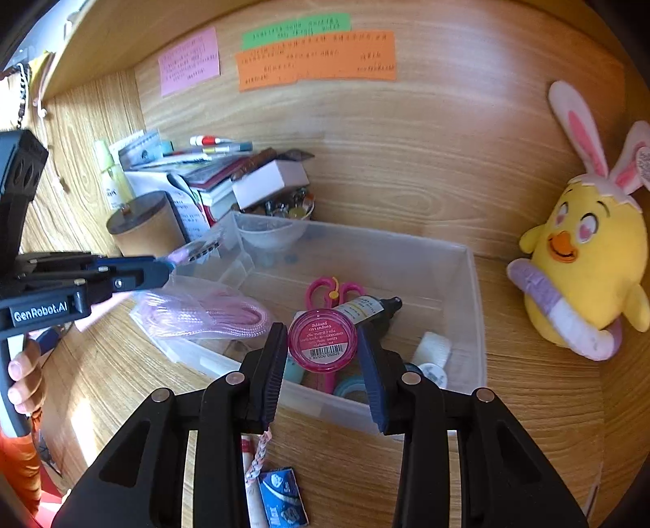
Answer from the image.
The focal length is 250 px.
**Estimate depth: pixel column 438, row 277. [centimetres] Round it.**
23 cm or so.

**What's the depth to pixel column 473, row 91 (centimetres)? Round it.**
That's 18 cm.

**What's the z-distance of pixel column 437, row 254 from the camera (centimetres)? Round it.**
The depth is 21 cm.

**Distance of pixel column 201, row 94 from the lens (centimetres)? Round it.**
Approximately 29 cm.

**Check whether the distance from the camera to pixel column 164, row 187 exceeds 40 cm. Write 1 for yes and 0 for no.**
0

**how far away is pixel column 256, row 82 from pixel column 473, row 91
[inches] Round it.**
roughly 10 in

